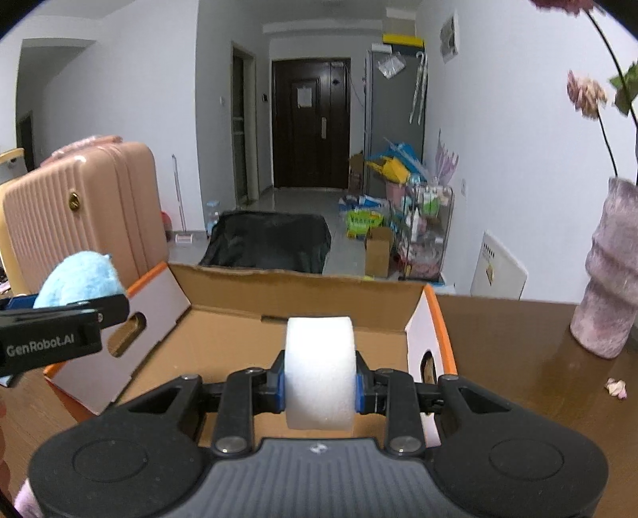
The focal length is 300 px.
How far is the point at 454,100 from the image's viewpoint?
1472 mm

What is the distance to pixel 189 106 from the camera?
2031 millimetres

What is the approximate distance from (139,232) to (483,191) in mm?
1397

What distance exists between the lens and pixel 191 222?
2.62m

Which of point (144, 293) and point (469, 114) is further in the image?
point (469, 114)

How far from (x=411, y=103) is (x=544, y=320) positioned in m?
2.61

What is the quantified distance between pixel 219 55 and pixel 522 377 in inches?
130.77

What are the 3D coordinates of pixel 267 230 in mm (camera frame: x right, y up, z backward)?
(-206, 223, -1134)

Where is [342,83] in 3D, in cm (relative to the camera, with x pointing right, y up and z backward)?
(32.9, 297.8, -358.0)

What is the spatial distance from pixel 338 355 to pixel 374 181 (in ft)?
9.08

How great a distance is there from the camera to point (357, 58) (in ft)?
10.91

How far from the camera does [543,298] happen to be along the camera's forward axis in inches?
28.38

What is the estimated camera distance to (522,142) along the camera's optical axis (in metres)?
0.80

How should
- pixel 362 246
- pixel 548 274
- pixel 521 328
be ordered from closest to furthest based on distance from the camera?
pixel 521 328, pixel 548 274, pixel 362 246

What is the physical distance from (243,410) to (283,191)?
4.60 m

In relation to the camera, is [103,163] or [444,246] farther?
[444,246]

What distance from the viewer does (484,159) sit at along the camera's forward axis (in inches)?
45.69

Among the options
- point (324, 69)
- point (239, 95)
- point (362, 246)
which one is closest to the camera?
point (362, 246)

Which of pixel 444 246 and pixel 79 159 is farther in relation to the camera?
pixel 444 246

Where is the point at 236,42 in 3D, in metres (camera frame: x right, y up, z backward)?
(-0.943, 2.765, -2.381)

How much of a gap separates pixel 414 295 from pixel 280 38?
475.4cm

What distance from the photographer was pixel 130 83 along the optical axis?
1.88 m

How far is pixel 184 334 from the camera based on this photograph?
0.34 meters
